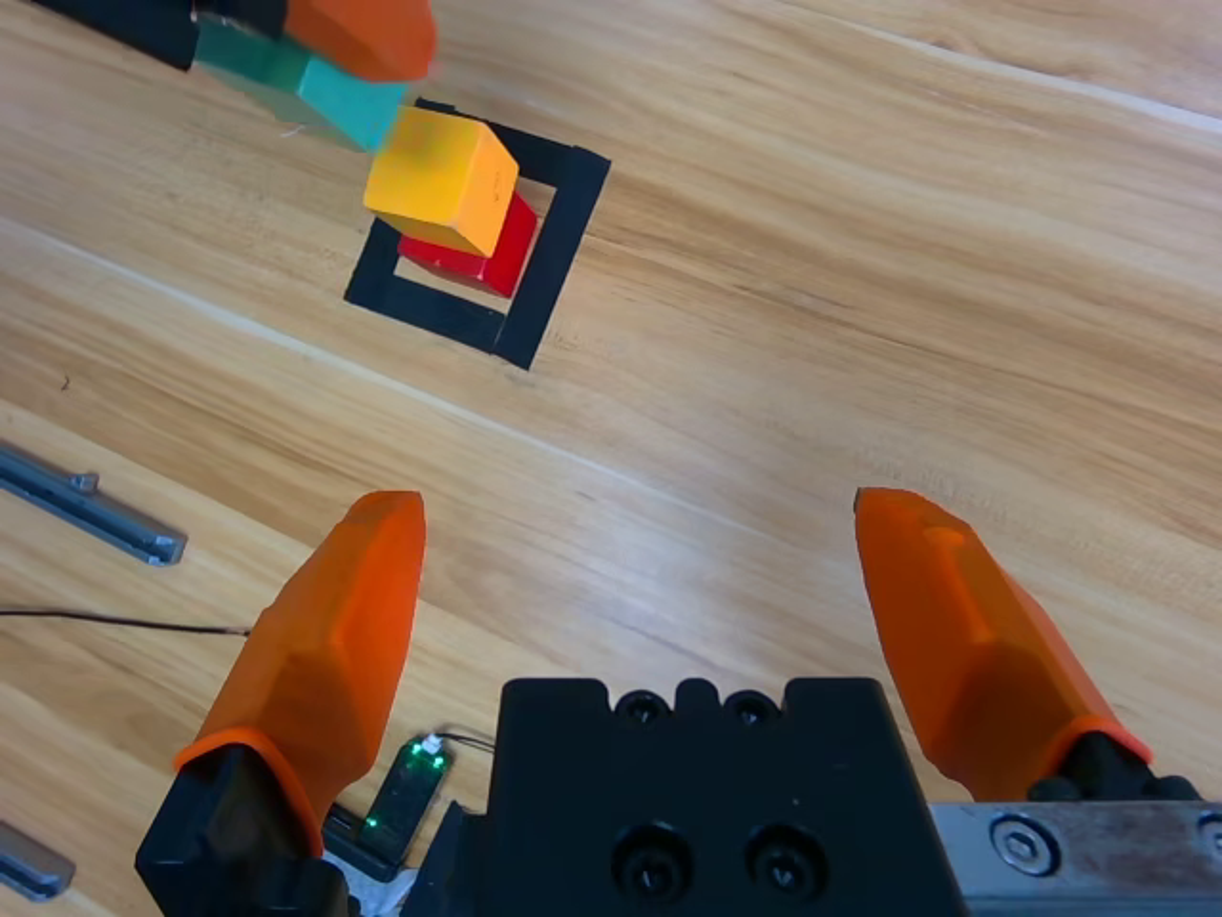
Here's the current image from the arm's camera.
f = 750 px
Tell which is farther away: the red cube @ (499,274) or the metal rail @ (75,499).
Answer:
In this photo, of the red cube @ (499,274) and the metal rail @ (75,499), the more distant one is the metal rail.
